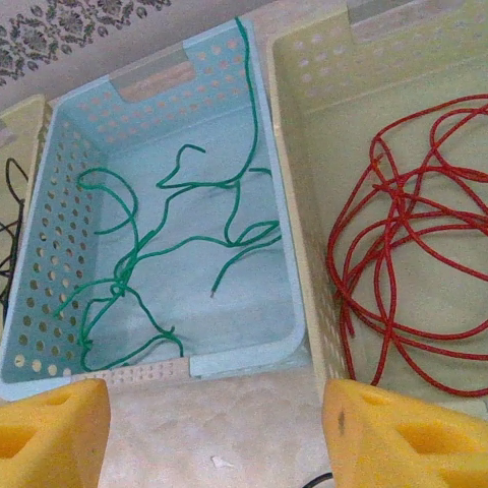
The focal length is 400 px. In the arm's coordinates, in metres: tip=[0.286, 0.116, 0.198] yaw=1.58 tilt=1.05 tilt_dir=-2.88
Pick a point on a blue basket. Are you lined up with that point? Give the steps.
Blue basket: pixel (128, 121)
Going straight down, the gripper lands at: (340, 451)
Offset right in the picture ≈ -0.157 m
Offset up in the picture ≈ 0.313 m
Picture right, in the arm's axes = (cos(yaw), sin(yaw)) = (cos(1.58), sin(1.58)) = (-0.009, 1.000)
Picture up, in the arm's axes = (-sin(yaw), cos(yaw)) = (-1.000, -0.009)
Move = offset right × picture right + offset up × picture up = -0.157 × (-0.009, 1.000) + 0.313 × (-1.000, -0.009) = (-0.312, -0.160) m
New position = tip + move = (0.286, 0.116) + (-0.312, -0.160) = (-0.026, -0.044) m
Length of the move = √((-0.312)² + (-0.160)²) = 0.351 m
Lined up (within 0.02 m)? 0.351 ≥ 0.02, so no
